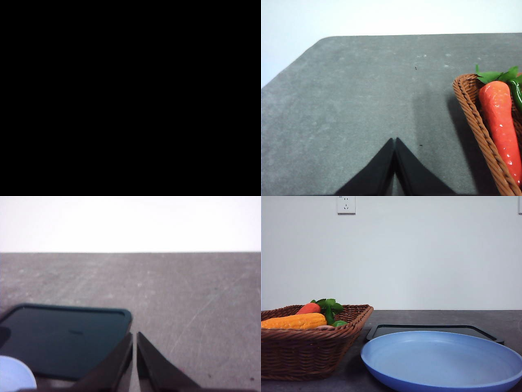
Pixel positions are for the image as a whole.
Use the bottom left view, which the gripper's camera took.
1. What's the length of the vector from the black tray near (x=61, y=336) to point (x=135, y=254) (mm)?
476mm
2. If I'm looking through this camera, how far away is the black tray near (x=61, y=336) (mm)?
320mm
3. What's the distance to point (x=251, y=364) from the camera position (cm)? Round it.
26cm
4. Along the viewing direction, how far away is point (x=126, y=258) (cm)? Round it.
68cm
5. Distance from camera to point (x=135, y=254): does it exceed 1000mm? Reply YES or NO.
NO
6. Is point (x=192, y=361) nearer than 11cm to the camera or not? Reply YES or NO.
NO
